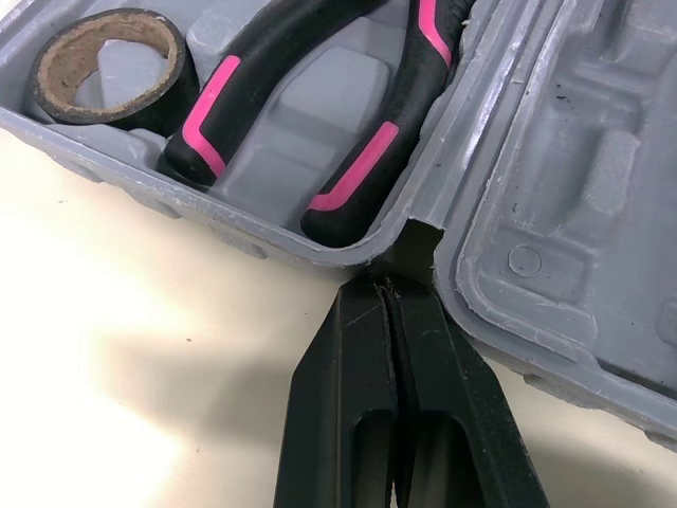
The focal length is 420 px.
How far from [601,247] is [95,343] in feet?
0.38

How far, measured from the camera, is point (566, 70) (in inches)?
4.05

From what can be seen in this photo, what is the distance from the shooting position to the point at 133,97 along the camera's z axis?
102mm

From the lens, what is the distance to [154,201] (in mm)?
95

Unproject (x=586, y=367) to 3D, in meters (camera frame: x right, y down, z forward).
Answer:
(0.042, 0.019, 0.069)

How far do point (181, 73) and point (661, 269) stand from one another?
0.387 ft

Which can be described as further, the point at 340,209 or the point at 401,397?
the point at 340,209

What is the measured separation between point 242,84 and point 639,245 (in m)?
0.10

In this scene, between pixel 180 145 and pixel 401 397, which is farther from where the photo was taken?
pixel 180 145

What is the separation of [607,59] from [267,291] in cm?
10.5

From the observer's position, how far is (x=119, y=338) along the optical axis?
9.7 centimetres

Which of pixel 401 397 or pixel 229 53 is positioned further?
pixel 229 53

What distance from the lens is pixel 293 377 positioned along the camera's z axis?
6.6 centimetres

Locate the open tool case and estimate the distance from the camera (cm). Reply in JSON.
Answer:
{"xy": [550, 201], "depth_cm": 9.1}

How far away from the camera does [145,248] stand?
0.333ft

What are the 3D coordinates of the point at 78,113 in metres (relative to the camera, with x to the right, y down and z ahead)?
(-0.062, -0.034, 0.098)

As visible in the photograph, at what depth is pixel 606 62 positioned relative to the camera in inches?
4.14

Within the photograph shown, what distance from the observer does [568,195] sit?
9.2cm
